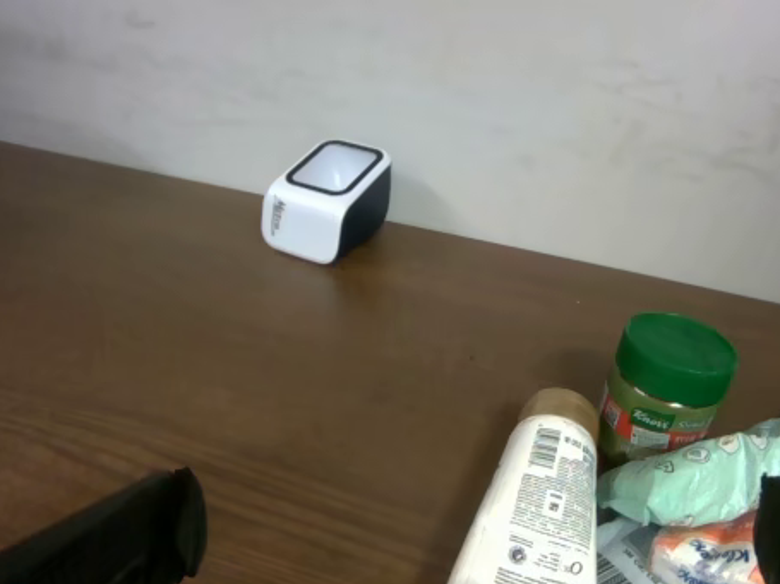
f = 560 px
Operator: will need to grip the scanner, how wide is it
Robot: 120 millimetres
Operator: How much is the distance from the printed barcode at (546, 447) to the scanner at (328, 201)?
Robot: 329 millimetres
